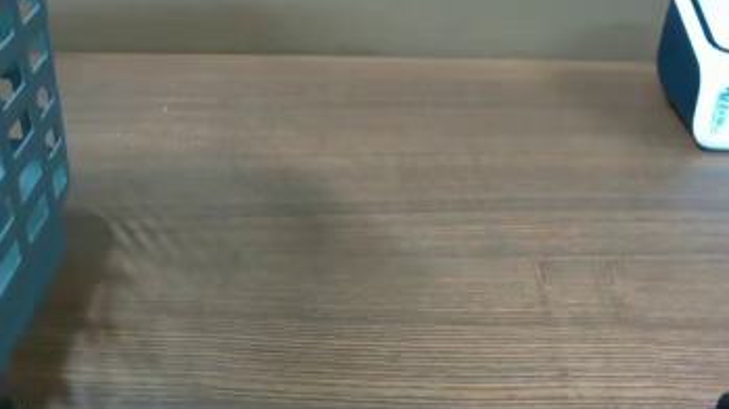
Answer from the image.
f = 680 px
1. How far away from the viewer does pixel (x=44, y=186) sit? Reply in plain English.
Close to 32.4 cm.
2. Range to pixel (x=109, y=5)? Reply in plain English.
Somewhere near 59.0 cm.
3. Depth of pixel (x=640, y=362) from the viewer? Reply in plain English.
Maybe 31.2 cm.
4. how far is it pixel (x=297, y=53) to pixel (x=92, y=222)
Reply in plain English.
Estimated: 27.7 cm.
5. Please tell me the depth of pixel (x=610, y=21) as seen from the camera. Reply in plain English.
58.3 cm or so.
6. What distance separates pixel (x=297, y=53) from the camera? Reply in plain English.
Looks like 61.0 cm.
